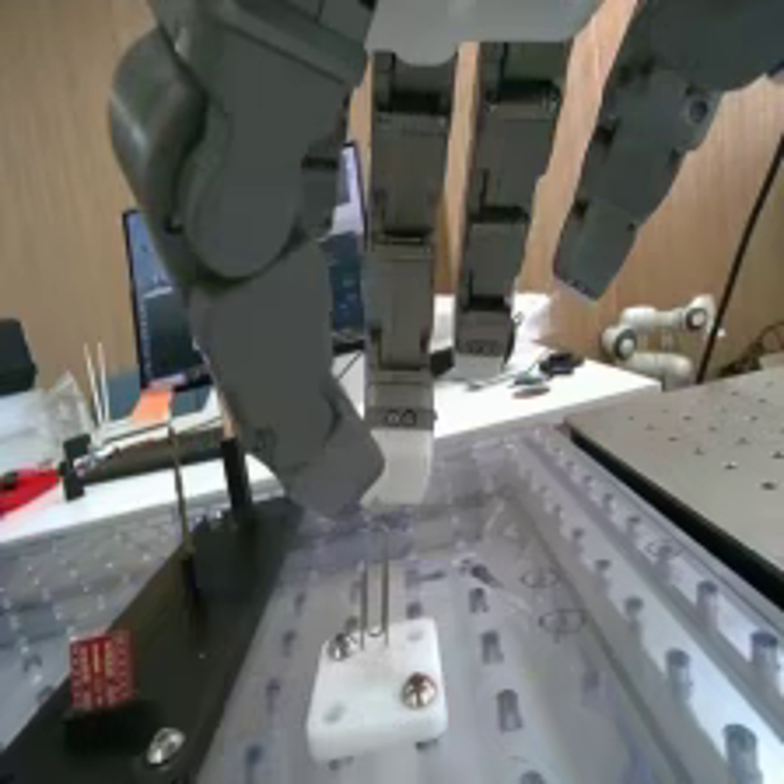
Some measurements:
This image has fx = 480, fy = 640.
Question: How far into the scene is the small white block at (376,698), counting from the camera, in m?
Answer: 0.137 meters

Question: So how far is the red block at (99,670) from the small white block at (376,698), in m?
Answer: 0.089 meters

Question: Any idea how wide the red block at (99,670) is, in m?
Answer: 0.019 meters

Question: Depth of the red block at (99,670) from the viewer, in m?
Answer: 0.150 meters

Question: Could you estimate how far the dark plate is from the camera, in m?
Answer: 0.198 meters

